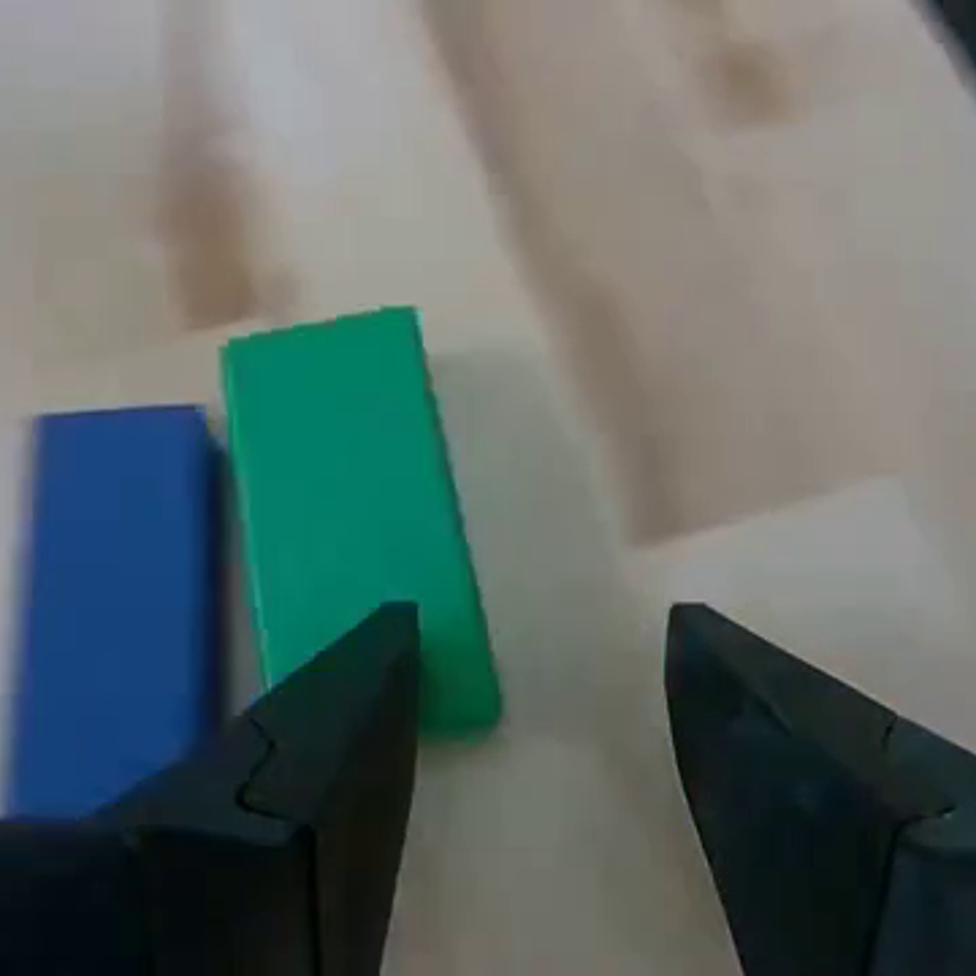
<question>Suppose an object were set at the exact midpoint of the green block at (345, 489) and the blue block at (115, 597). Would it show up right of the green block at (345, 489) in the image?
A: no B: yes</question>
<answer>A: no</answer>
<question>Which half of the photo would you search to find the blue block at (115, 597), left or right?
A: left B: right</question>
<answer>A: left</answer>
